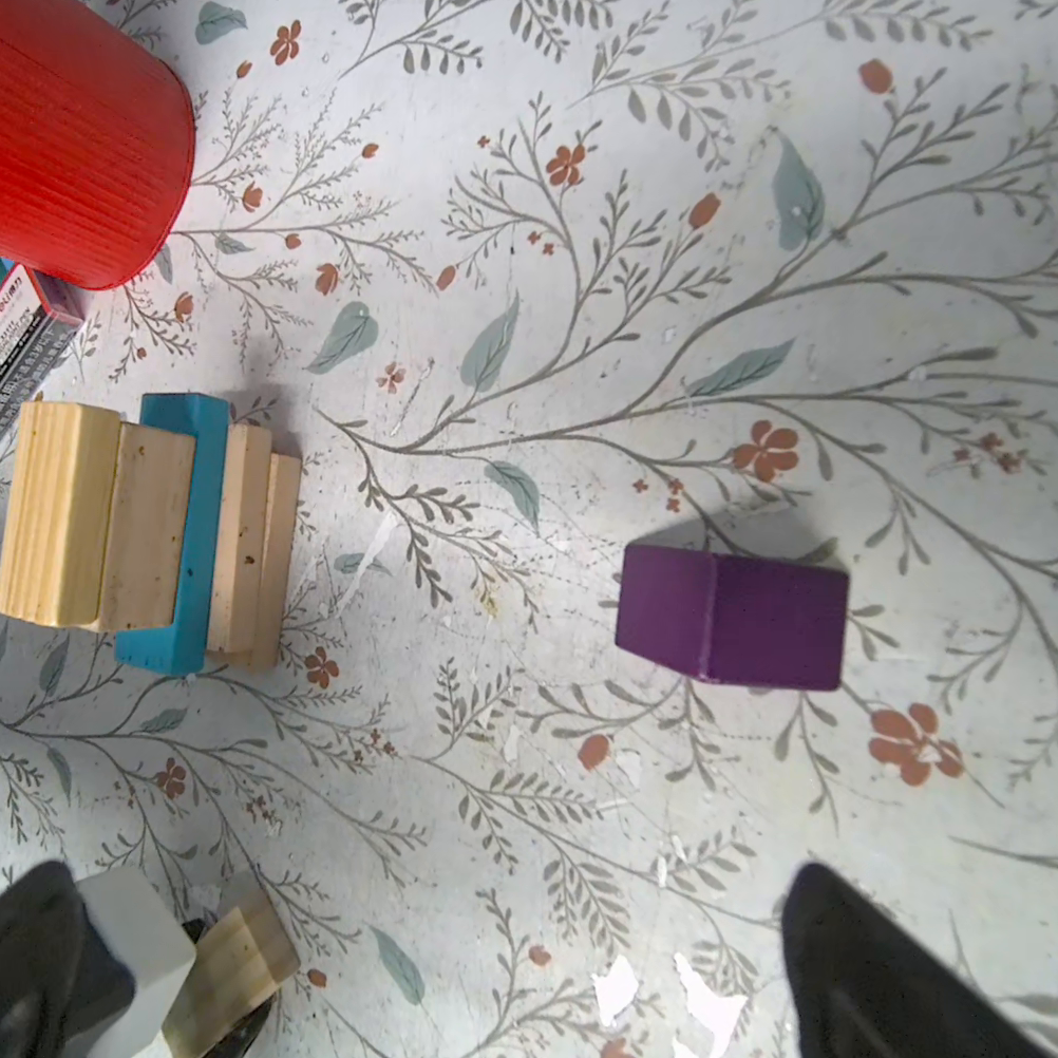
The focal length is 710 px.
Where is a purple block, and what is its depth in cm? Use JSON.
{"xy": [733, 620], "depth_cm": 17.2}
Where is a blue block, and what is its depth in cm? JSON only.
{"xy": [169, 650], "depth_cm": 23.7}
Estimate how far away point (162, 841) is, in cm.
29.2
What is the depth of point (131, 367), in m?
0.33
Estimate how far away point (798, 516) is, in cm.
18.9
